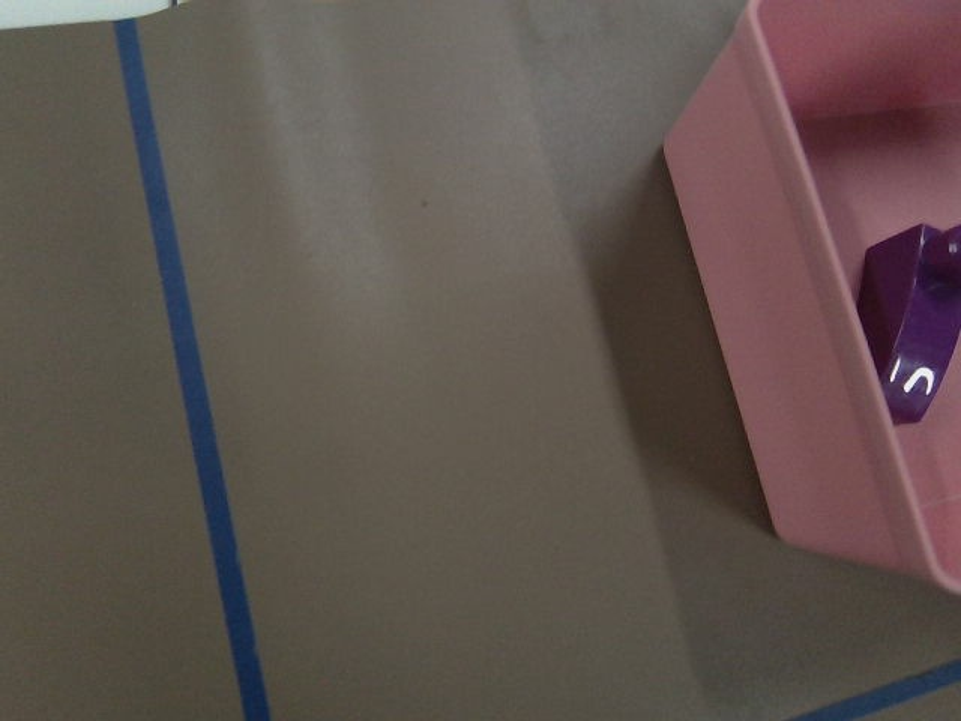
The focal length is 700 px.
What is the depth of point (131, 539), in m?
0.28
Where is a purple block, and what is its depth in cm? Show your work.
Position in the image: (909, 301)
Edges: (909, 230), (909, 421)
Size in pixels = 421 - 230 = 191 px
Actual size ~ 9.0 cm
Depth = focal length * actual size / size in pixels = 700 * 9.0 / 191 = 33.0 cm
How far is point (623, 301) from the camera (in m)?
0.34
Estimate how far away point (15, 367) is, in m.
0.29
